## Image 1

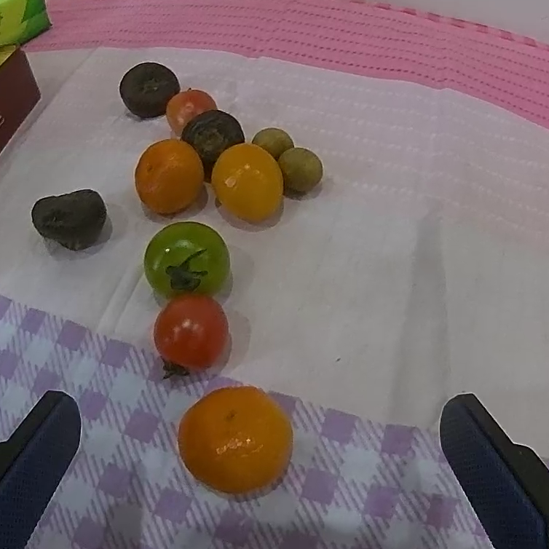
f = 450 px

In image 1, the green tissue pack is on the left.
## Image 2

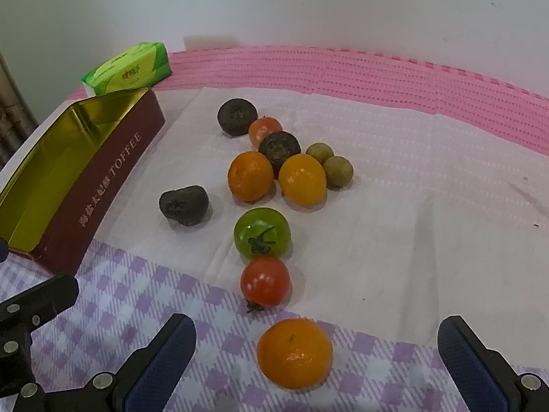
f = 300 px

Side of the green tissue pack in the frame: left.
